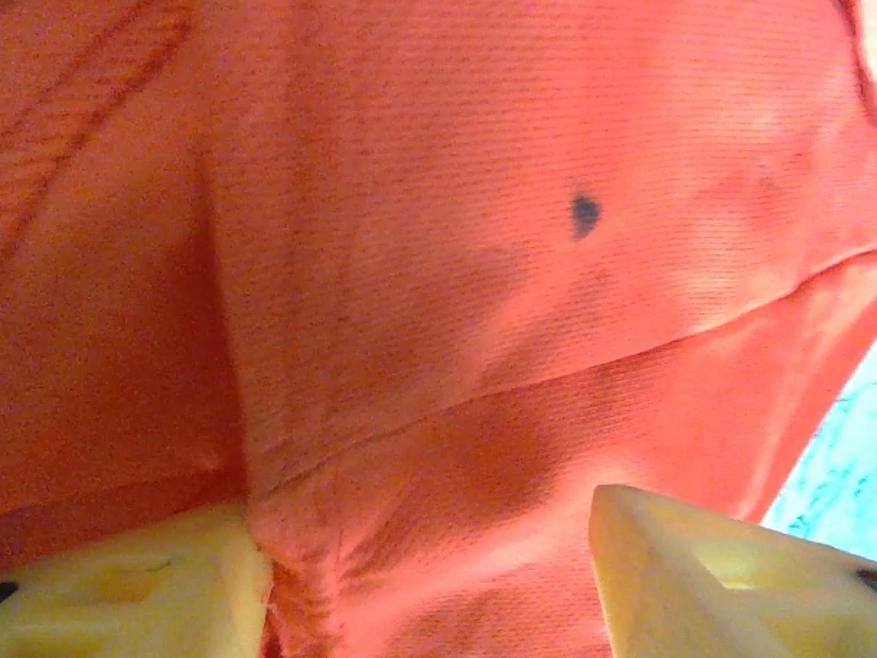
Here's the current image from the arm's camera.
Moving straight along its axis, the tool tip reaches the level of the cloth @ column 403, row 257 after 0.6 cm.
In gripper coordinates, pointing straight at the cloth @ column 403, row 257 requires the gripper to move up.
